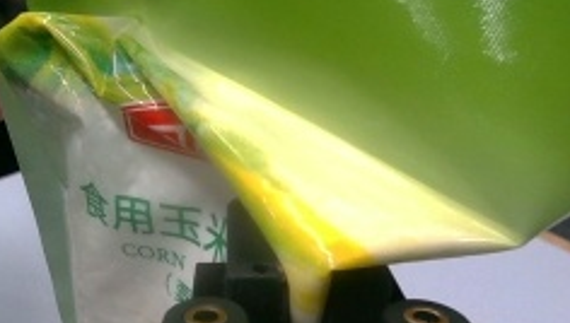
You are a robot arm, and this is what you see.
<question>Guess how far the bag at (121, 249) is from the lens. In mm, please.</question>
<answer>131 mm</answer>
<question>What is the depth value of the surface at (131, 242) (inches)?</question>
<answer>5.1 in</answer>
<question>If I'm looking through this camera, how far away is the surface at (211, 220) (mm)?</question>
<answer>116 mm</answer>
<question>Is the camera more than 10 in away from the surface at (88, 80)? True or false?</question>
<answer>False</answer>
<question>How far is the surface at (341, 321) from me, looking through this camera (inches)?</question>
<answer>3.1 in</answer>
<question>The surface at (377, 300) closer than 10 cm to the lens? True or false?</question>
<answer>True</answer>
